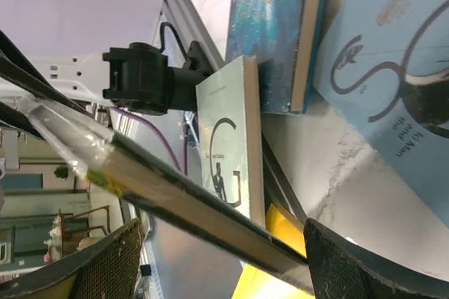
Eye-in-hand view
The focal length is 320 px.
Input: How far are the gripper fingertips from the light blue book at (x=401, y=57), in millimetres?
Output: The light blue book at (x=401, y=57) is 182 millimetres away.
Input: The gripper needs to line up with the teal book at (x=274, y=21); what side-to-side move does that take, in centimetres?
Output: Estimate: 5.1 centimetres right.
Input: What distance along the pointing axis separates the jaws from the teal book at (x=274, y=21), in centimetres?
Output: About 23.8 centimetres.
